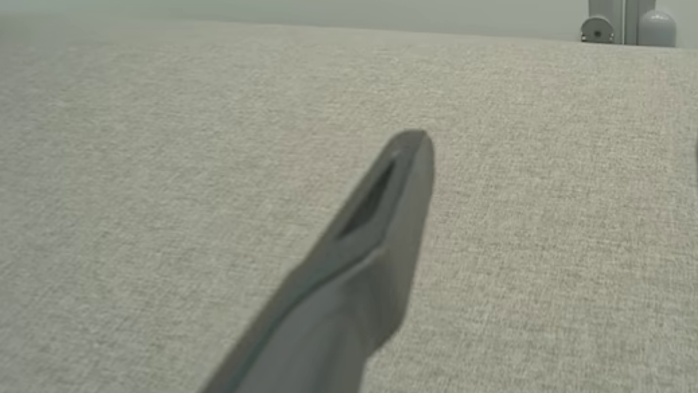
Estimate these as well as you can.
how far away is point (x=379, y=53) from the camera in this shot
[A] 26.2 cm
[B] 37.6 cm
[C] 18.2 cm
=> [B] 37.6 cm
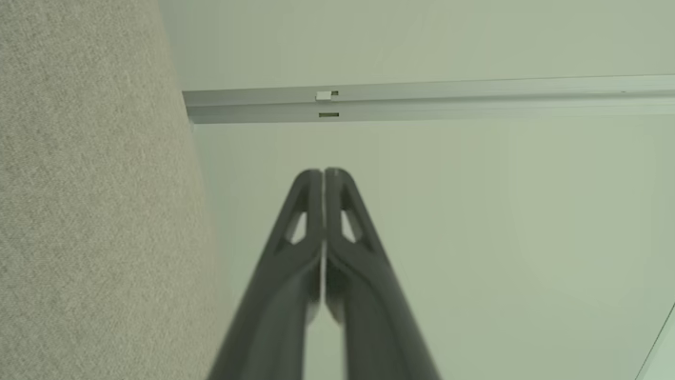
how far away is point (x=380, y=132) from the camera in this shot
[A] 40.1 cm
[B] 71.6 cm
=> [B] 71.6 cm
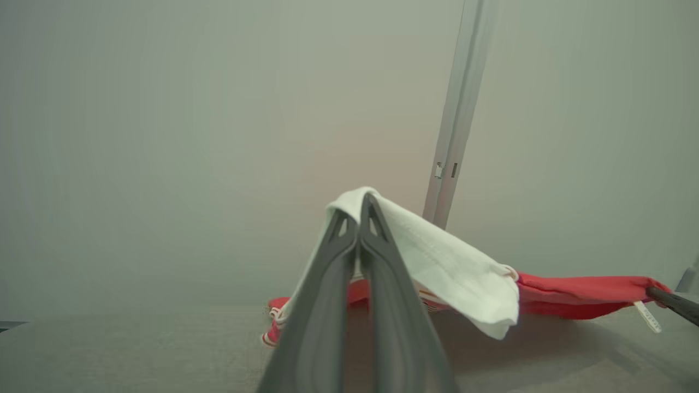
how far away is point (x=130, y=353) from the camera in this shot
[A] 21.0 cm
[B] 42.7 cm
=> [A] 21.0 cm
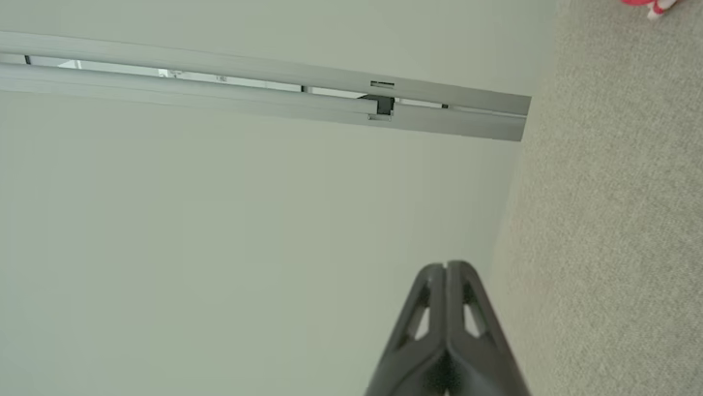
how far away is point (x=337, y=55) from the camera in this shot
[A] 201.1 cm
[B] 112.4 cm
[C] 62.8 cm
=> [C] 62.8 cm
